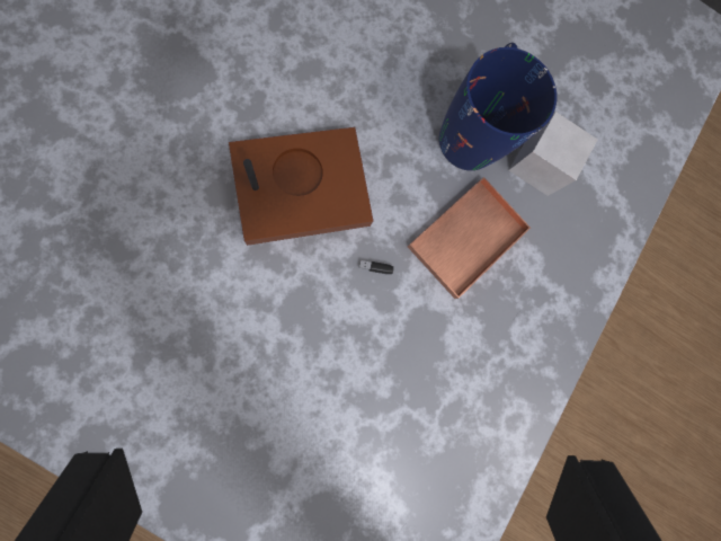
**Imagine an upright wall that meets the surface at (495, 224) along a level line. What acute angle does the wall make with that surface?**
approx. 90 degrees

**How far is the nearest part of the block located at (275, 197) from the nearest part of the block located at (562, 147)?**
approx. 18.0 cm

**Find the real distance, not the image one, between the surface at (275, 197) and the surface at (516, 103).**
approx. 28.3 cm

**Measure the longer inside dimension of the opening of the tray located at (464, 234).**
approx. 11.9 cm

